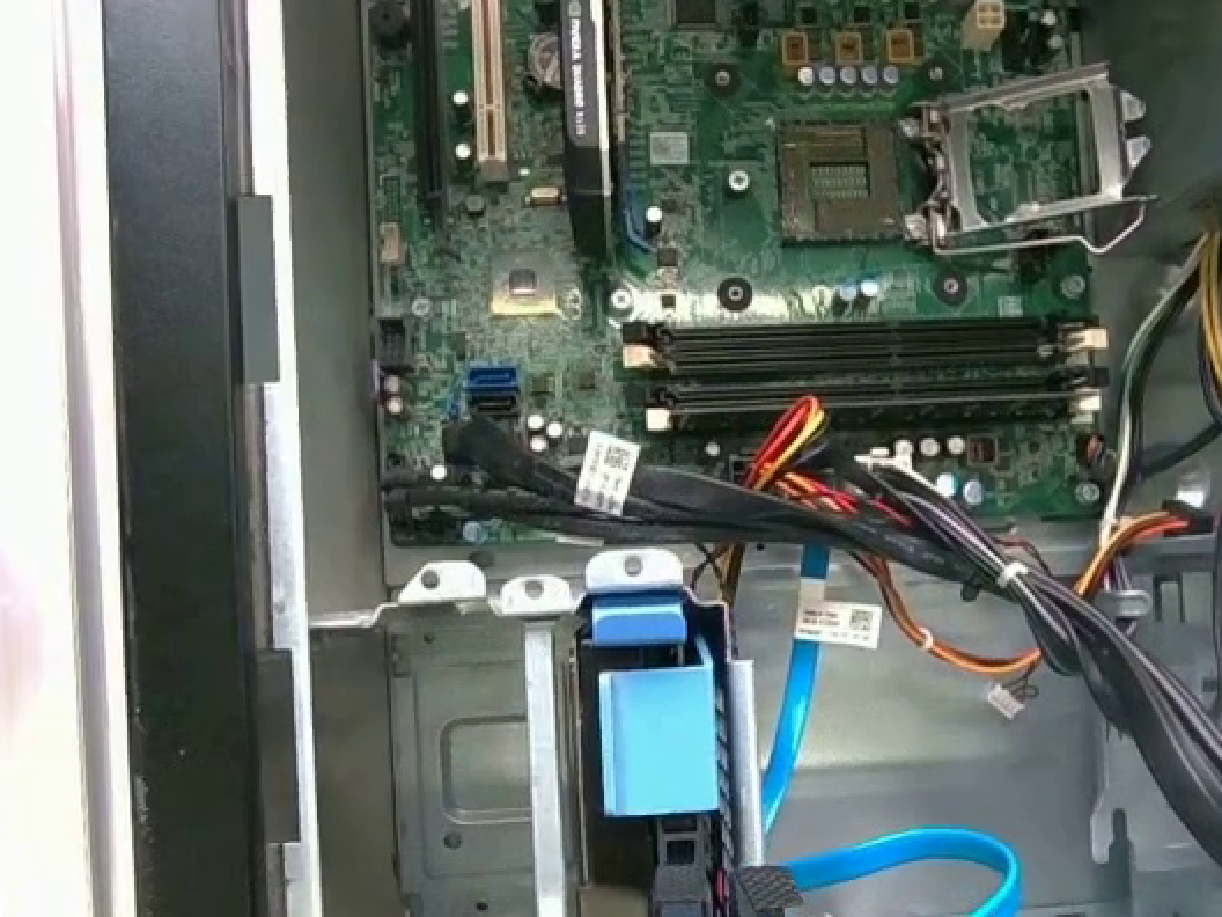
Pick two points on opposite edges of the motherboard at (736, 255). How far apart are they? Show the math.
Actual span ~ 24.3 cm
Edge pixels: (373, 255), (1088, 255)
Apparent span = 1088 - 373 = 715 px
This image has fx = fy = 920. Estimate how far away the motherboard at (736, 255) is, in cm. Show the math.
Depth = focal length * actual span / apparent span = 920 * 24.3 / 715 = 31.3 cm
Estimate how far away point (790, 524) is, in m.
0.24
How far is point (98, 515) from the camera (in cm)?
31.4
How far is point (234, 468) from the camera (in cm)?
14.6
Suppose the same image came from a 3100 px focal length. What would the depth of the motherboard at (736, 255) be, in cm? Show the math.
Depth = focal length * actual span / apparent span = 3100 * 24.3 / 715 = 105.4 cm
